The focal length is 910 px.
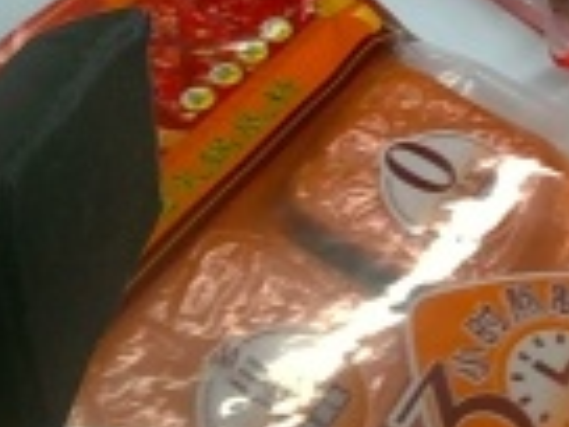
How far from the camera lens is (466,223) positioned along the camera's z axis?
0.217 m

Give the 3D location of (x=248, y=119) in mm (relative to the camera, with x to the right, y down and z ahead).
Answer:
(-9, -25, 243)

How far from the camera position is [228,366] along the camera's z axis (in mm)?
196

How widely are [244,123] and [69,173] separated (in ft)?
0.518

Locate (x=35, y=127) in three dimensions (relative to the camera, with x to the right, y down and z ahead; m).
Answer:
(-0.021, -0.008, 0.082)

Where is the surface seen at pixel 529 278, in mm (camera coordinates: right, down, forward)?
(57, 15, 208)

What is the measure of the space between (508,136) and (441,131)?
19 millimetres

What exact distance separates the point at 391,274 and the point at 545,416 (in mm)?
46

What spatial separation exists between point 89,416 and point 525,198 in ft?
0.363

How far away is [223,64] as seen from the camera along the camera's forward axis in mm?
257

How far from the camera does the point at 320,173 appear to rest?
227mm

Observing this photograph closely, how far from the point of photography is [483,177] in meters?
0.225

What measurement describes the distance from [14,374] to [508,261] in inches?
5.88

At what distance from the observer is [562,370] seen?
194mm

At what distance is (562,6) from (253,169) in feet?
0.376

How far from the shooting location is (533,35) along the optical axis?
0.285 metres

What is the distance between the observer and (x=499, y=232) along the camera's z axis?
21.6 cm

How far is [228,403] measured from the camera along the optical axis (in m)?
0.191
